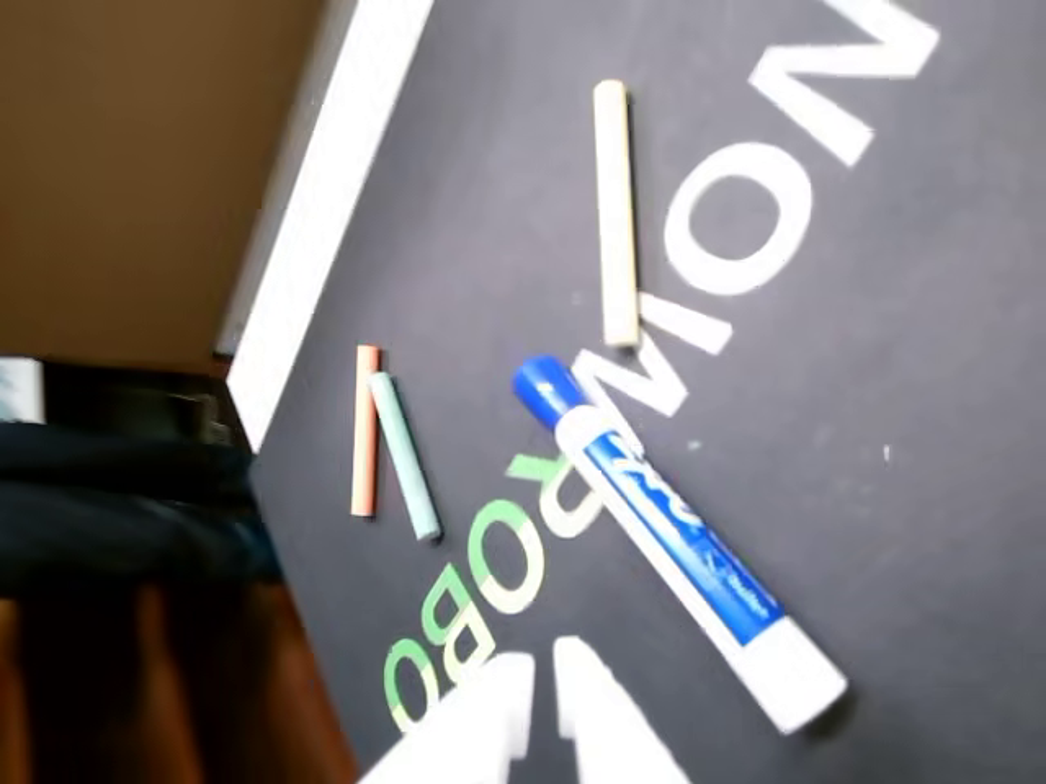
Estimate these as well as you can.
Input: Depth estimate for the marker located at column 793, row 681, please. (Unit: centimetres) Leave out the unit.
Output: 12.5
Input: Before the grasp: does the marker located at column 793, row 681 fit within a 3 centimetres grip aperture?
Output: Yes.
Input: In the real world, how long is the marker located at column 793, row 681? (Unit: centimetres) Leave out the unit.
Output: 11.7
